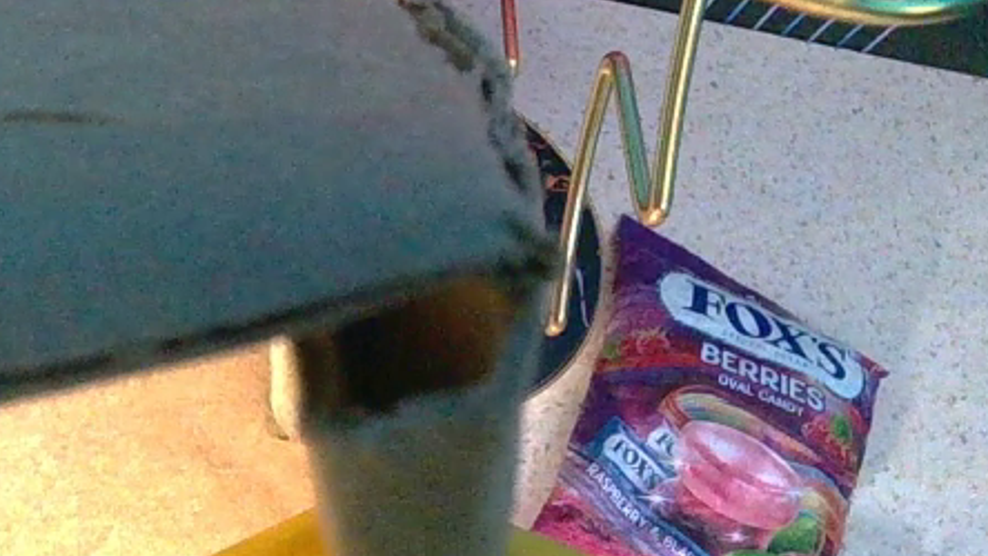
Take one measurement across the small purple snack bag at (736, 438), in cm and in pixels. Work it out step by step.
Actual span ~ 10.8 cm
Edges: (589, 397), (854, 472)
Span in the image = sqrt((854 - 589)**2 + (472 - 397)**2) = 275 px
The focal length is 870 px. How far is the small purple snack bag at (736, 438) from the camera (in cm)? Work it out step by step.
Depth = focal length * actual span / span in the image = 870 * 10.8 / 275 = 34.2 cm
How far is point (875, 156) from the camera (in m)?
0.476
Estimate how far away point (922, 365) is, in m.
0.426
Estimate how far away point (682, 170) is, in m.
0.438
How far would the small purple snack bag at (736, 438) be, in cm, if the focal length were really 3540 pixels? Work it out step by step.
Depth = focal length * actual span / span in the image = 3540 * 10.8 / 275 = 139.0 cm
